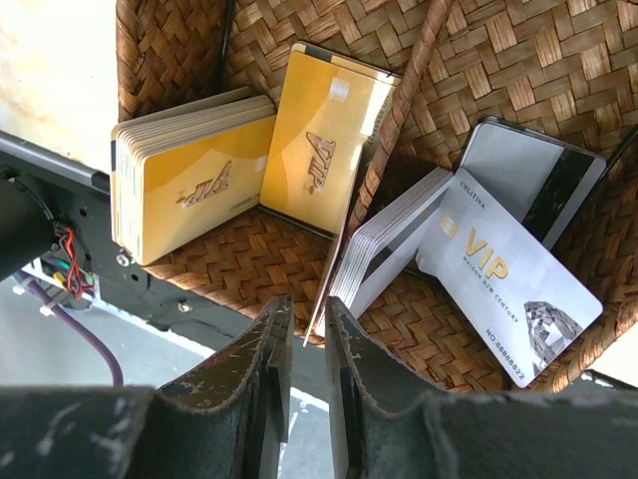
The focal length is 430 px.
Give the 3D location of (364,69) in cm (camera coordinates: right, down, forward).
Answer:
(2.0, -7.5, 19.2)

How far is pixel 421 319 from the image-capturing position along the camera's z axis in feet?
0.710

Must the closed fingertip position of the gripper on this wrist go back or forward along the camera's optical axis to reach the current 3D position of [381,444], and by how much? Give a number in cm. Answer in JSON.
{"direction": "back", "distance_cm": 10.0}

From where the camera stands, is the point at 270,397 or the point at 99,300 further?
the point at 99,300

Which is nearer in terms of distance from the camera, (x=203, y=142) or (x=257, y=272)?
(x=203, y=142)

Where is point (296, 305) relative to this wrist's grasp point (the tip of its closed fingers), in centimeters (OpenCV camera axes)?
(-0.6, 0.9, 5.2)

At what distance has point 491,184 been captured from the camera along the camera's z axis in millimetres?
199

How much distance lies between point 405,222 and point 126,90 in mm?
111

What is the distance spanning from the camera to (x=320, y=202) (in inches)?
9.16

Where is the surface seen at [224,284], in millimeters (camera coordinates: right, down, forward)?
(-43, 21, 197)

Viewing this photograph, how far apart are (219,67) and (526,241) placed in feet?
0.541

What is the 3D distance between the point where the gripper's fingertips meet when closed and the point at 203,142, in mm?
80

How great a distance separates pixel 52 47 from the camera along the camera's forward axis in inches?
9.55

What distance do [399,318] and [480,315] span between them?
0.038 metres

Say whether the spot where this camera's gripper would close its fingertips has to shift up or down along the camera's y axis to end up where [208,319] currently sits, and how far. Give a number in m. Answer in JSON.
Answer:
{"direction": "down", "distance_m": 0.038}

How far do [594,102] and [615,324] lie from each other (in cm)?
9.2

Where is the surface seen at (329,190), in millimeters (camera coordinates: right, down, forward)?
(6, -26, 227)

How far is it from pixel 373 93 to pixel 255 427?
6.19 inches

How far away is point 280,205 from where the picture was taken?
0.791 feet

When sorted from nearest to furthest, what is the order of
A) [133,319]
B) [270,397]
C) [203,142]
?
[270,397]
[203,142]
[133,319]

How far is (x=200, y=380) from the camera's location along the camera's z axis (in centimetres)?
7.5

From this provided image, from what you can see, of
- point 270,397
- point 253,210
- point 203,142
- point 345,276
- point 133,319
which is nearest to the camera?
point 270,397

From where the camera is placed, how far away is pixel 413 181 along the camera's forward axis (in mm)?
216

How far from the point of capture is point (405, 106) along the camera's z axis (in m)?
0.123

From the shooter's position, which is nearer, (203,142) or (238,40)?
(203,142)

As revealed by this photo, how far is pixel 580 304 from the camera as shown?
151 mm

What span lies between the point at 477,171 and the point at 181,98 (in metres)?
0.139
